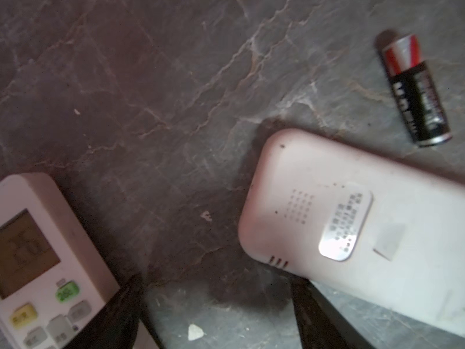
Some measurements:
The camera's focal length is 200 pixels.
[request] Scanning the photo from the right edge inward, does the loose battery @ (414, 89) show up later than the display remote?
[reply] no
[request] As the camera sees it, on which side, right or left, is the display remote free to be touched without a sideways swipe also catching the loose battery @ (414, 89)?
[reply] left
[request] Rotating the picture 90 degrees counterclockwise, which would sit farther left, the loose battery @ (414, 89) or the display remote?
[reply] the loose battery
